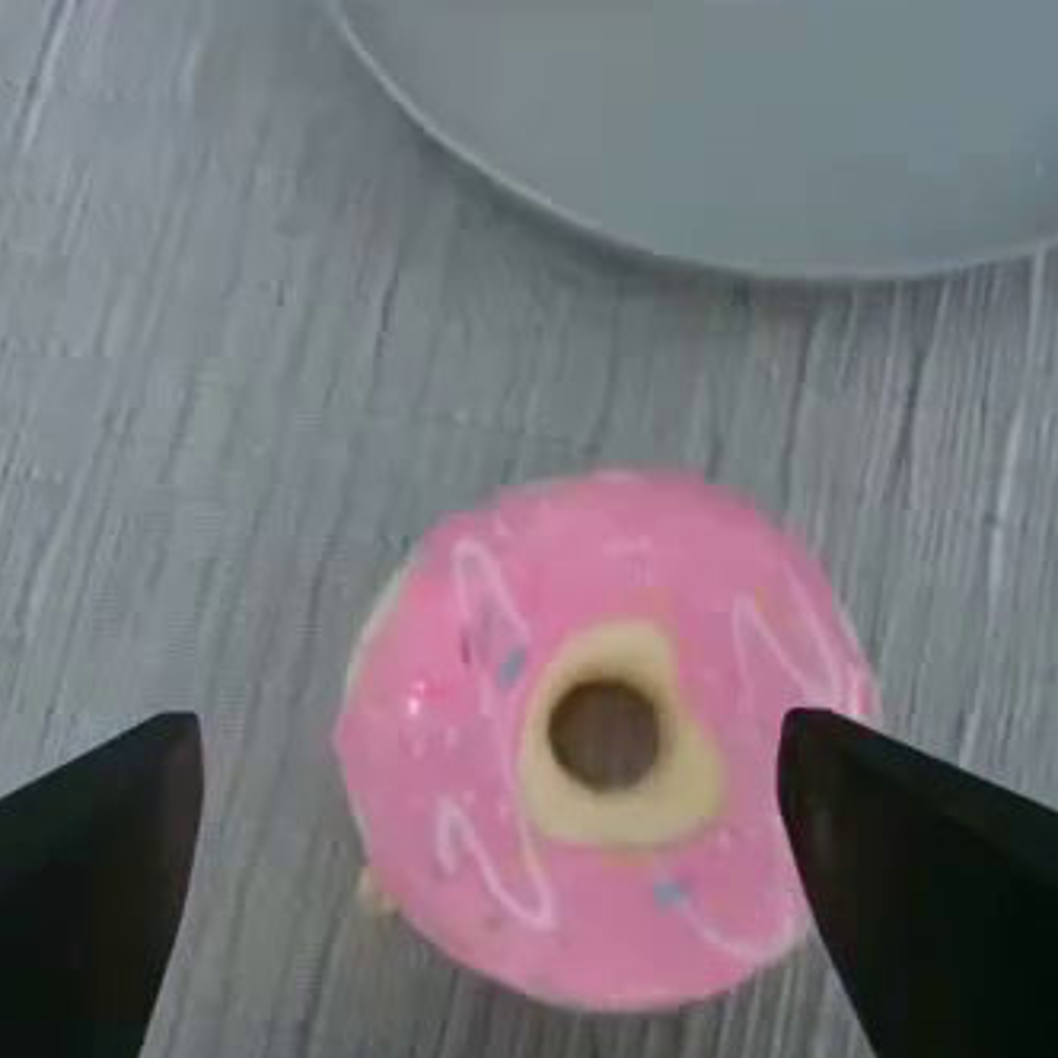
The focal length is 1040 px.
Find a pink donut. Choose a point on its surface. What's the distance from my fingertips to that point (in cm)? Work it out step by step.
Where the fingertips would meet: pixel (501, 767), depth ≈ 11.0 cm
Pink donut: pixel (629, 556), depth ≈ 15.1 cm
Ahead = object depth − fingertip depth = 15.1 − 11.0 = 4.1 cm
Right of the fingertips ≈ 2.2 cm
Down from the fingertips ≈ -2.4 cm
Total distance = √(ahead² + right² + down²) = √(4.1² + 2.2² + (-2.4)²) = 5.2 cm
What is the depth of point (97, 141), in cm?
19.8
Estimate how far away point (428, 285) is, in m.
0.189
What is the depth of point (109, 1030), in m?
0.082
